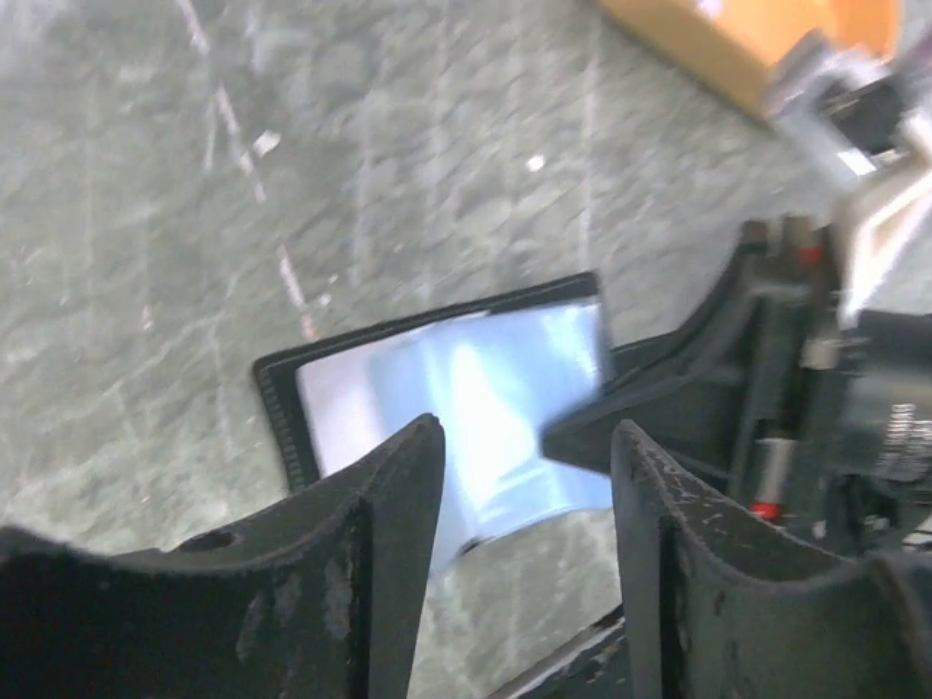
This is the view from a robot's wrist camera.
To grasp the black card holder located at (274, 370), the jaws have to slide left.
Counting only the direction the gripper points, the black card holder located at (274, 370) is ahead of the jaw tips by 61 millimeters.
